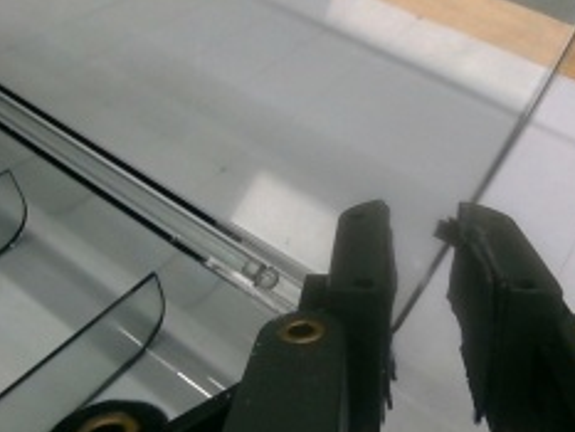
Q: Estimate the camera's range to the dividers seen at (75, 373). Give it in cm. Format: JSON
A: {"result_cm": 14.7}
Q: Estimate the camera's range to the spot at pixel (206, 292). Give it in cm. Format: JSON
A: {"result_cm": 16.4}
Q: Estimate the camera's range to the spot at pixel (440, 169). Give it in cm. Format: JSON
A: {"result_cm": 20.3}
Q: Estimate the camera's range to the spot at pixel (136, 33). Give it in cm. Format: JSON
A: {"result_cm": 26.6}
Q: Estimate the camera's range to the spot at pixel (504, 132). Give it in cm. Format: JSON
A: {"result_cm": 21.9}
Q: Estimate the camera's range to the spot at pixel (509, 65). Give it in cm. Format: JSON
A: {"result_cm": 25.3}
